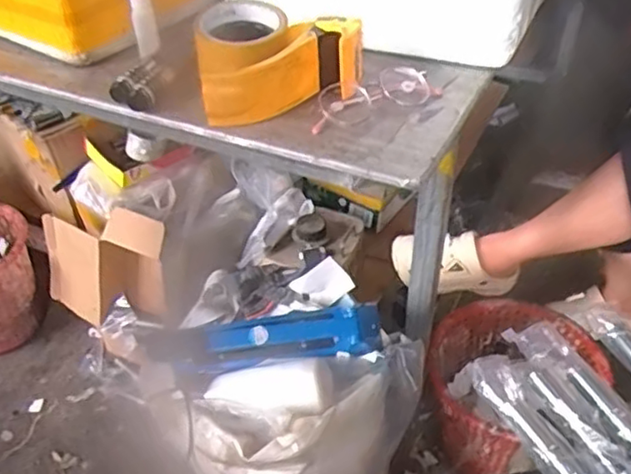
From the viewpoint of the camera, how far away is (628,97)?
1805 mm

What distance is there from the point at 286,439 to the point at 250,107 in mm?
401

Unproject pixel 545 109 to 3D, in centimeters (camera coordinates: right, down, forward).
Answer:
(68.8, -37.9, 195.4)

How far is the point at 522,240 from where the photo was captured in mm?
1087

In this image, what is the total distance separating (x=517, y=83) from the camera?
1937mm

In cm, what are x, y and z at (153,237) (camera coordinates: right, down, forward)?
(-29.9, 0.2, 116.1)

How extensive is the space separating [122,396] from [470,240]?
760mm

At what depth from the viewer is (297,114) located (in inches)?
23.45

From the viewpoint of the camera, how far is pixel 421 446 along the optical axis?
1188mm

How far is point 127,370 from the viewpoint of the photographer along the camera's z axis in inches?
51.59

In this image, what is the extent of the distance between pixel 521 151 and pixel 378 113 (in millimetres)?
1559

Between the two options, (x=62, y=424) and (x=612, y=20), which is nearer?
(x=62, y=424)

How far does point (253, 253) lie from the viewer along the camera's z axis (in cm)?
122.7

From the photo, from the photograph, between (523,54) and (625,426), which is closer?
(625,426)

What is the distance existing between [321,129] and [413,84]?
10.9 centimetres

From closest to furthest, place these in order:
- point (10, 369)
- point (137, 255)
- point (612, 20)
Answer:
point (137, 255)
point (10, 369)
point (612, 20)

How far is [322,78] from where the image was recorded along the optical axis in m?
0.598

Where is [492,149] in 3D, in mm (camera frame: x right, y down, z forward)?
(552, -270, 2029)

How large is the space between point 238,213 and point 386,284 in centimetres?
34.2

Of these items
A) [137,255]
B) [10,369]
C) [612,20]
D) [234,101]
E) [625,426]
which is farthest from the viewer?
[612,20]

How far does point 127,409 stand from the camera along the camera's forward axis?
4.128 feet

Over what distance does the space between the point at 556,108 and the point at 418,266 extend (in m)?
1.246

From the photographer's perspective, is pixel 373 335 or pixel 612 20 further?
pixel 612 20
